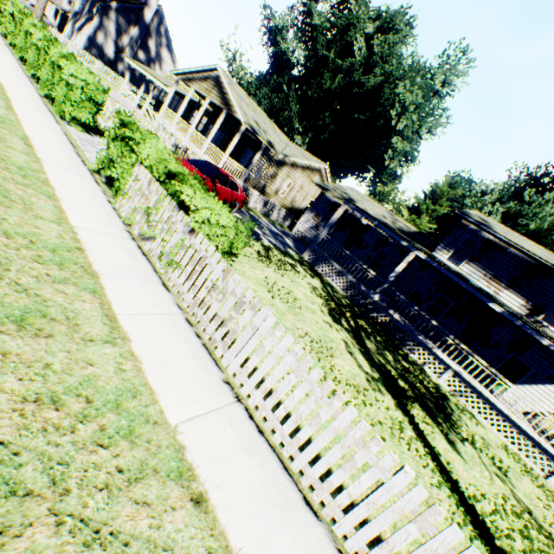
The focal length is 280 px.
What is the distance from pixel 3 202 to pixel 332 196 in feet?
65.4

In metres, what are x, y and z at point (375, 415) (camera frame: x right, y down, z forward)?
(2.28, 3.23, 6.44)

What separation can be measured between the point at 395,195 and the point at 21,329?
279 ft

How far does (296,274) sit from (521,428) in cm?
1159

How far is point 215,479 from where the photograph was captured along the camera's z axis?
2.87m

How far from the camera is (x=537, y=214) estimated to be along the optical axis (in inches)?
1010

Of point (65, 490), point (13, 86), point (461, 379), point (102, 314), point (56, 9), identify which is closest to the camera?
point (65, 490)

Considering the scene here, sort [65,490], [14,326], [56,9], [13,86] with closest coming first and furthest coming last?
[65,490], [14,326], [13,86], [56,9]

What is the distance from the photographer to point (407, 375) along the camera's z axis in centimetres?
1073

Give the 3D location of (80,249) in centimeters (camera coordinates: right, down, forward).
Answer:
(-317, -44, 448)

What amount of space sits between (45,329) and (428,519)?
14.6 ft

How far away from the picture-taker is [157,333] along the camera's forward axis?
4.03 metres

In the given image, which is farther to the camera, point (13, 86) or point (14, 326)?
point (13, 86)

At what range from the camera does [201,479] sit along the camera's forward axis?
277cm

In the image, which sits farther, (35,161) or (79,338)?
(35,161)

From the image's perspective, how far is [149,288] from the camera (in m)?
4.79

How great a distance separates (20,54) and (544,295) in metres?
28.9

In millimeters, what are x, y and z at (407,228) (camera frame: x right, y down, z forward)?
(10788, -4050, 22938)

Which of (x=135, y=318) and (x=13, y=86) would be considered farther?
(x=13, y=86)

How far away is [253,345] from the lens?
13.5 ft

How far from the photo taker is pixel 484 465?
8.25 meters

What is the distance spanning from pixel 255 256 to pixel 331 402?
8215 mm

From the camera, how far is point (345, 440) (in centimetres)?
327
